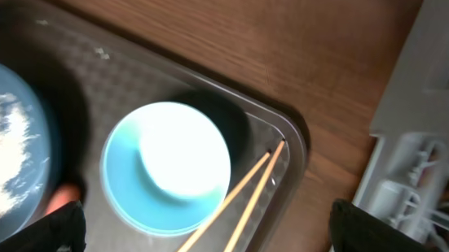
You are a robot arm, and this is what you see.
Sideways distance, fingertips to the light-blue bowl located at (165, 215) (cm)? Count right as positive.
-4.5

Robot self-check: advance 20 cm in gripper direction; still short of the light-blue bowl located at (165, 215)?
no

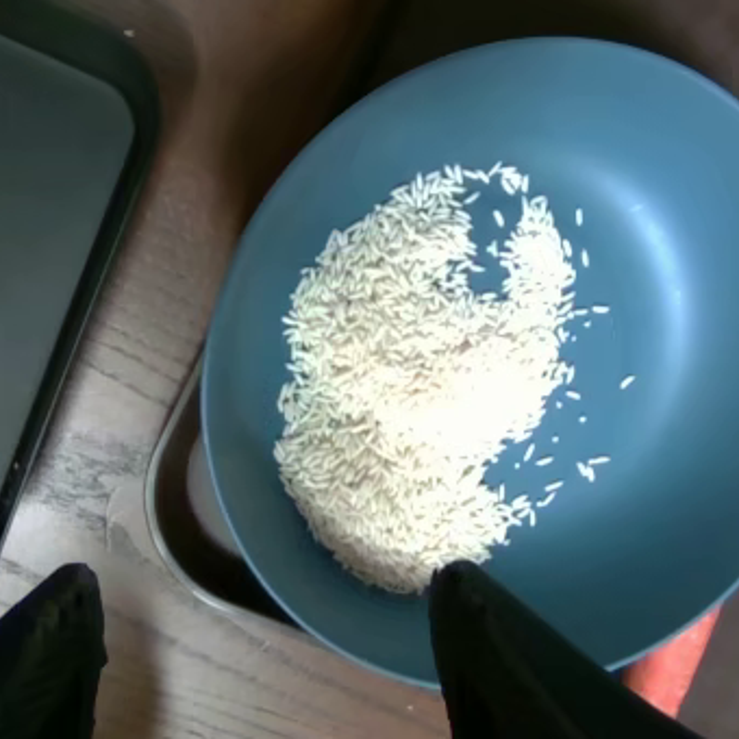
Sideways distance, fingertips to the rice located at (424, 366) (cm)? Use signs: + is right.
5.5

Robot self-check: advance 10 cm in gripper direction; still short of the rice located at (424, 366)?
yes

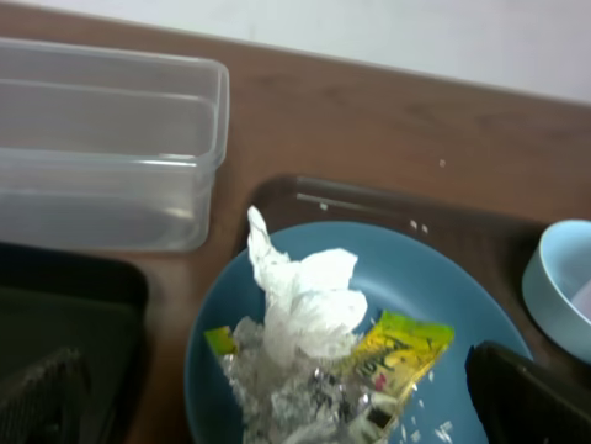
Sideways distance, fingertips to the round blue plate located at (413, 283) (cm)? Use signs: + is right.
9.6

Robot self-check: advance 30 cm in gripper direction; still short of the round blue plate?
no

